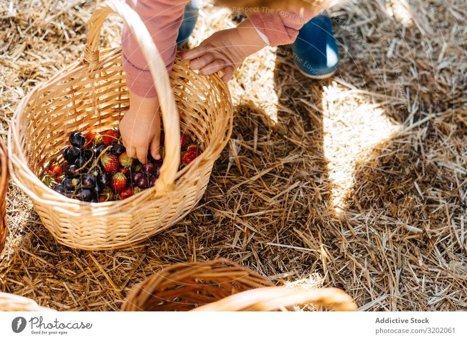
deeper of pixel (9, 263) and the blue rubber boot near (316, 49): the blue rubber boot near (316, 49)
farther from camera (pixel (348, 282) vs the basket rim near (86, 204)): pixel (348, 282)
pixel (136, 81) depth from viewpoint: 96.0 centimeters
pixel (362, 74) z-depth: 129.9 centimeters
real distance the basket rim near (86, 204) to the blue rubber boot near (316, 49): 53.2 centimeters
d(pixel (136, 81), pixel (348, 282)): 44.0 centimeters
